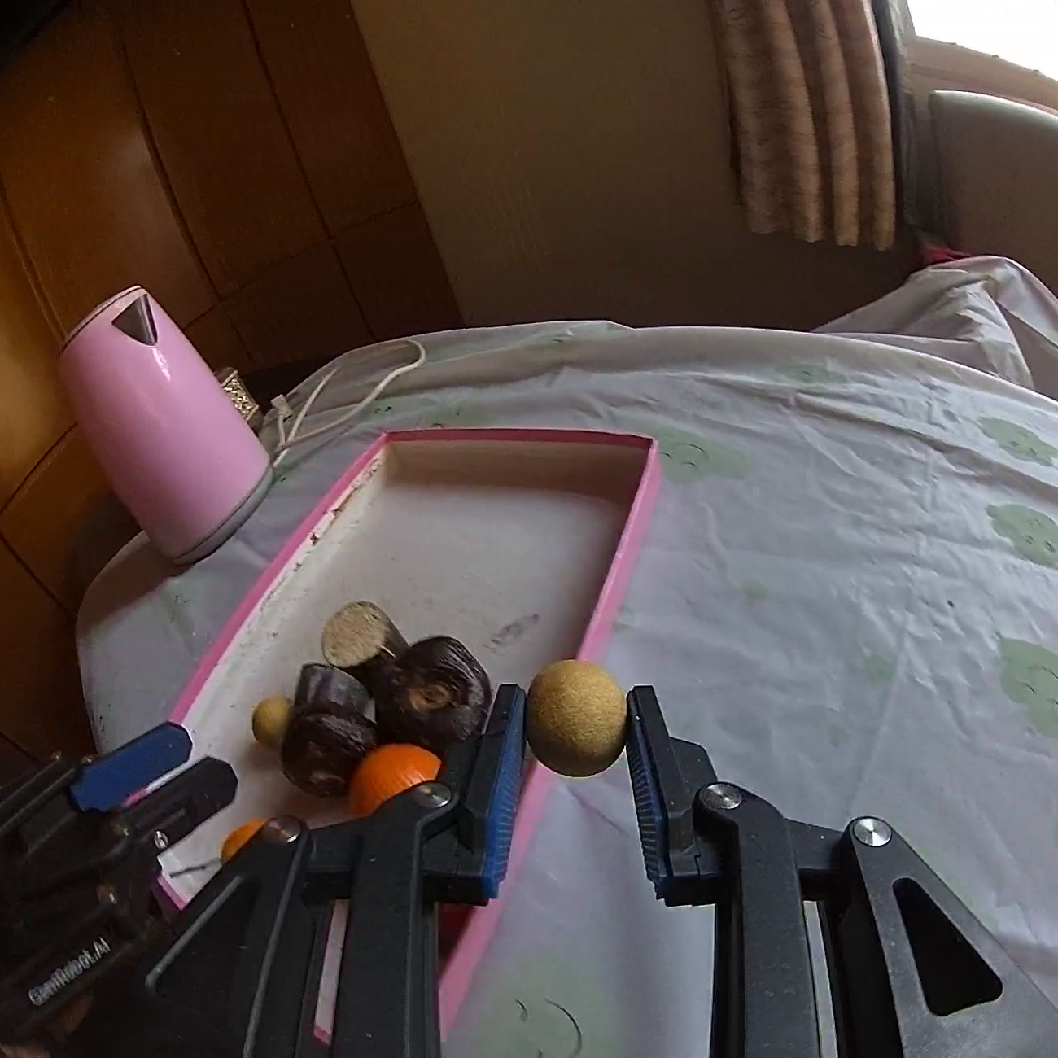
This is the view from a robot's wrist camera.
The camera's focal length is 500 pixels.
camera depth of the pink kettle at (168, 435) = 29.3 cm
the small tan round fruit at (574, 699) measured width = 2.3 cm
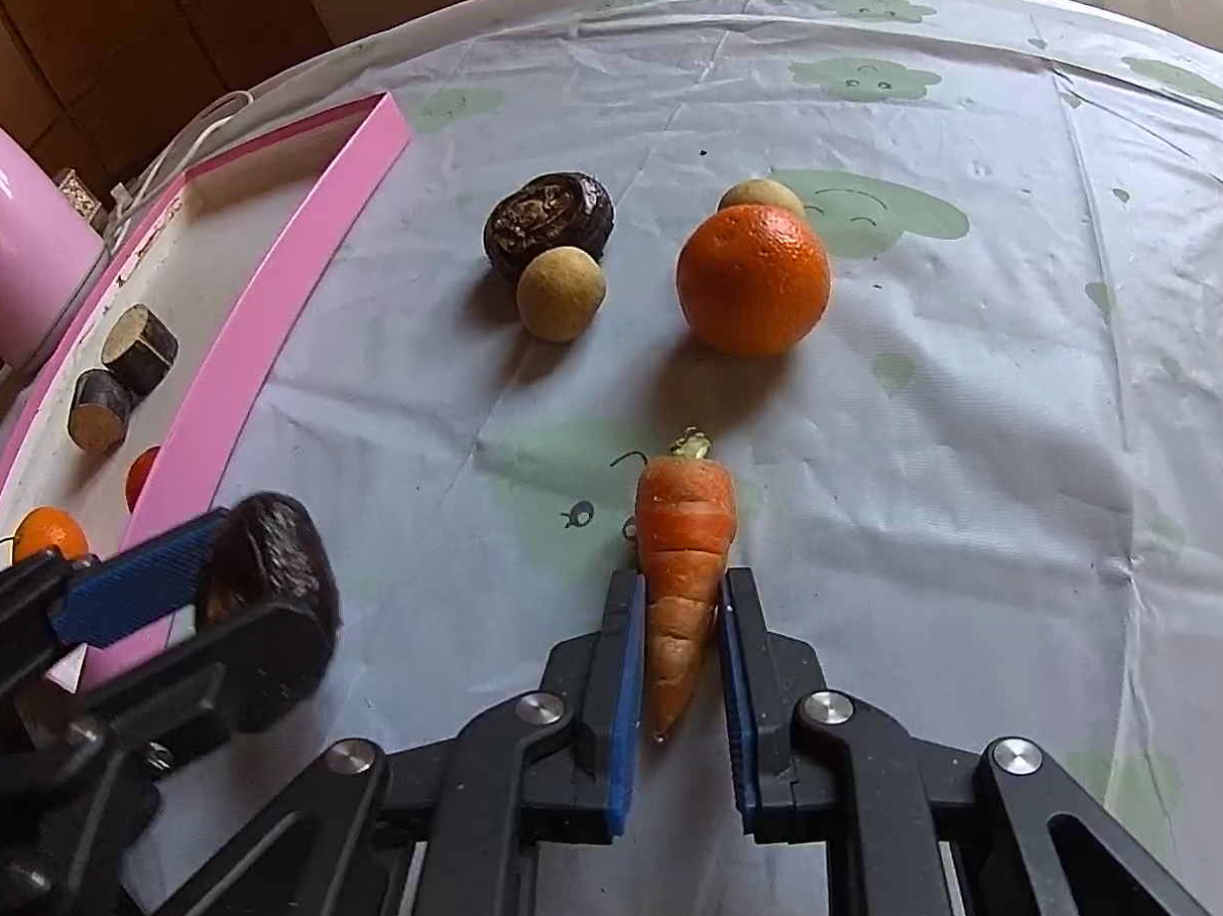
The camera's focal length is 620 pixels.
camera depth of the big orange at (752, 269) = 14.0 cm
the big orange at (752, 269) measured width = 3.8 cm
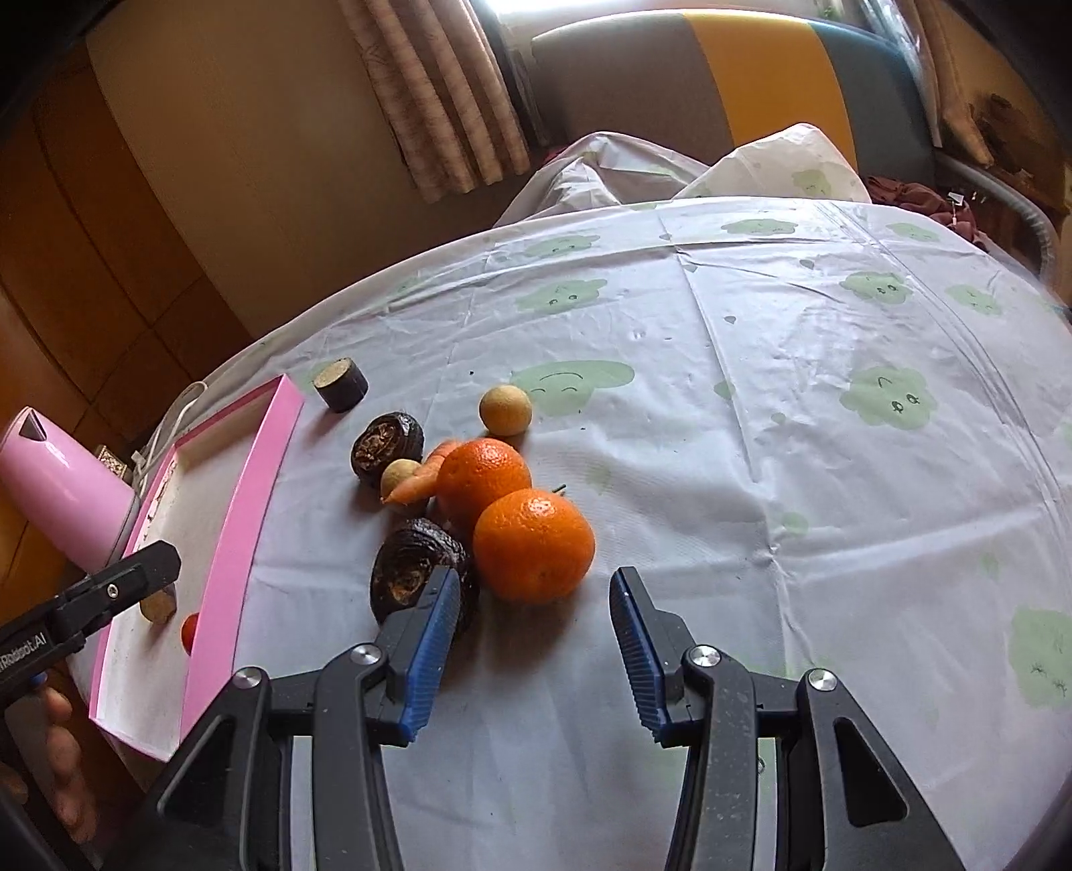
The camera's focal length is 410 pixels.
camera depth of the carrot at (419, 488) = 16.7 cm
the orange at (534, 545) measured width = 4.0 cm
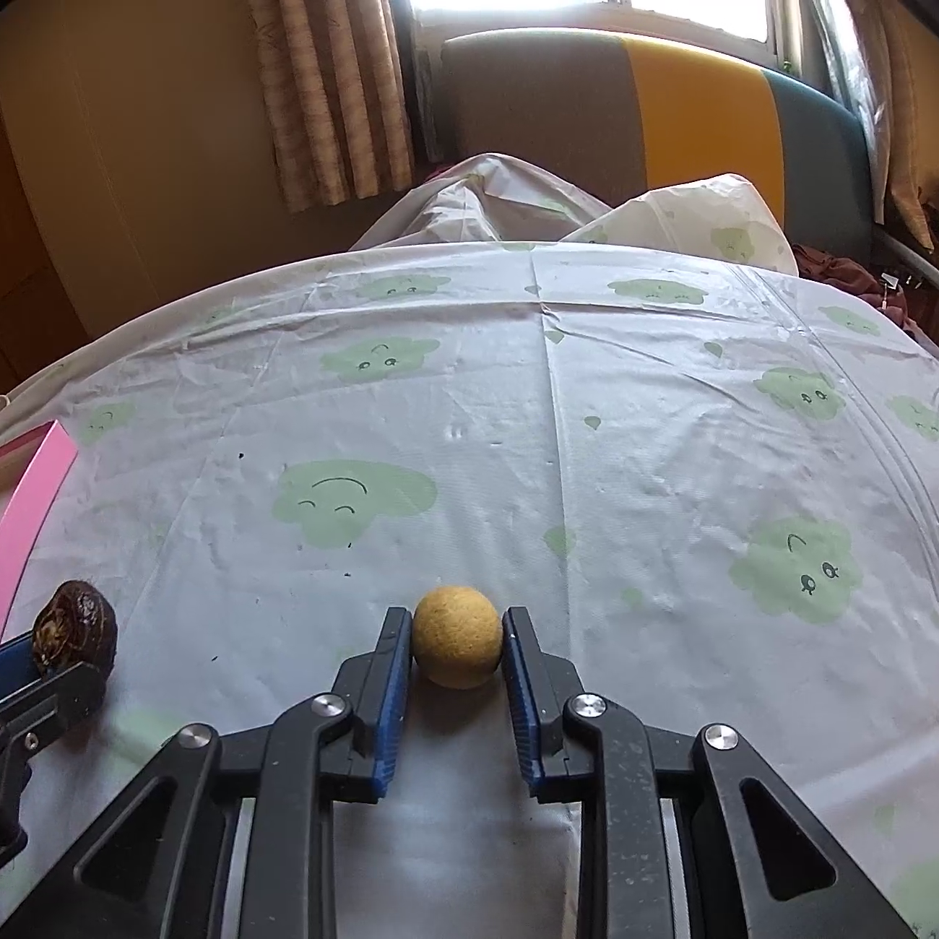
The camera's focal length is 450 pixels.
camera depth of the dark round fruit at (87, 637) = 10.5 cm
